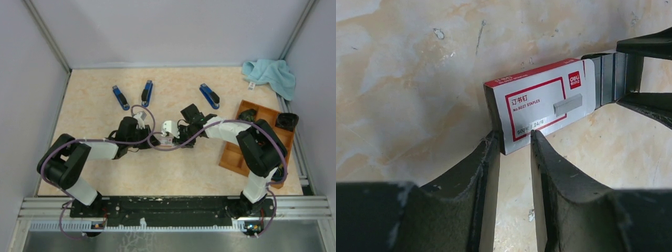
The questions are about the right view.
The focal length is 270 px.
### Figure out whether the red-framed label at (538, 105) lies left or right of the hand.
The answer is right.

